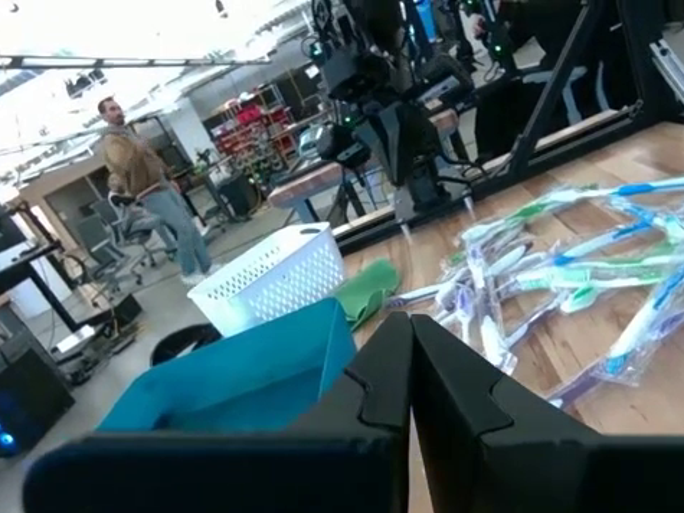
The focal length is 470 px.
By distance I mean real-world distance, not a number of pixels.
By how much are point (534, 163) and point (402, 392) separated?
29.19 inches

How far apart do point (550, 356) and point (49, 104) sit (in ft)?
18.560

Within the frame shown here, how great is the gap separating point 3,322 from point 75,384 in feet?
2.335

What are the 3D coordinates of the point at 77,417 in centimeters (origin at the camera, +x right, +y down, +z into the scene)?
(-184.3, 112.2, 332.8)

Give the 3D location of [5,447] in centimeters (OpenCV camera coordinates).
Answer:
(-222.6, 126.5, 318.0)

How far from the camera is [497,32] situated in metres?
2.050

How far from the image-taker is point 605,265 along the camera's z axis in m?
0.394

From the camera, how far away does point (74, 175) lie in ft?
16.392

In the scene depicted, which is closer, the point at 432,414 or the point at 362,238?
the point at 432,414

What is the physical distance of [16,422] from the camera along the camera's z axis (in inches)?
126.59

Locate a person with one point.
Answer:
(137,172)

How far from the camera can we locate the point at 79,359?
161.30 inches

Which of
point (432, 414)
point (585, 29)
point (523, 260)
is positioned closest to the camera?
point (432, 414)

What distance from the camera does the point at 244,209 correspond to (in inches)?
207.26

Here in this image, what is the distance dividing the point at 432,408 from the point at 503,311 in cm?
38.1

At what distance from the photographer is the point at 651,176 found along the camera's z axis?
0.537 meters

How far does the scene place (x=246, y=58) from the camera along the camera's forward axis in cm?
492.2

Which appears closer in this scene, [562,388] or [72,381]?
[562,388]
